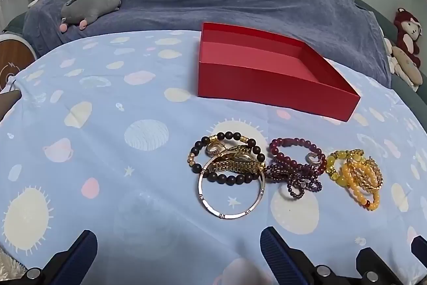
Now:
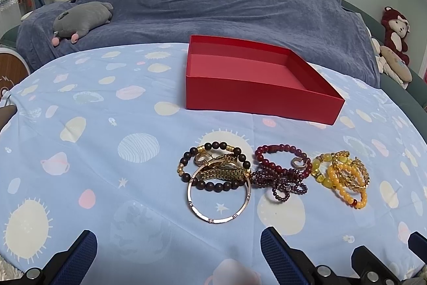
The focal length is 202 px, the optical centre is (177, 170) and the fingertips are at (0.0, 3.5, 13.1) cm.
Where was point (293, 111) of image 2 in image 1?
[308, 104]
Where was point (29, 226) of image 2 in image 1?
[29, 216]
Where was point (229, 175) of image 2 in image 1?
[242, 168]
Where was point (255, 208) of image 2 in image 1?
[268, 204]
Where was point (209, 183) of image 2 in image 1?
[222, 175]
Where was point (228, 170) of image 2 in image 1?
[241, 162]
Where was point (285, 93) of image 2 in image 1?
[300, 85]
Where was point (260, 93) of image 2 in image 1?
[275, 84]
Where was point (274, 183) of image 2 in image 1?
[289, 179]
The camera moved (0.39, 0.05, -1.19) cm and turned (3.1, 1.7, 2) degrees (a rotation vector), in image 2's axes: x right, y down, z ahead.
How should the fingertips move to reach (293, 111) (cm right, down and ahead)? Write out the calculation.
Match in image 1: (308, 104)
Lens distortion: too large to triangulate
Depth ≈ 24.3 cm
Right of the camera ≈ 16.4 cm
Down from the camera ≈ -8.4 cm
Offset = (right, down, depth) - fingertips = (16.4, -8.4, 24.3) - (0.0, 3.5, 13.1) = (16.4, -11.9, 11.2) cm
Between the fingers? no
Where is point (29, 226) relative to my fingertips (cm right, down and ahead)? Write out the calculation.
Match in image 1: (29, 216)
Lens distortion: too large to triangulate
Depth ≈ 15.5 cm
Right of the camera ≈ -14.6 cm
Down from the camera ≈ 5.5 cm
Offset = (right, down, depth) - fingertips = (-14.6, 5.5, 15.5) - (0.0, 3.5, 13.1) = (-14.6, 2.0, 2.4) cm
Between the fingers? no
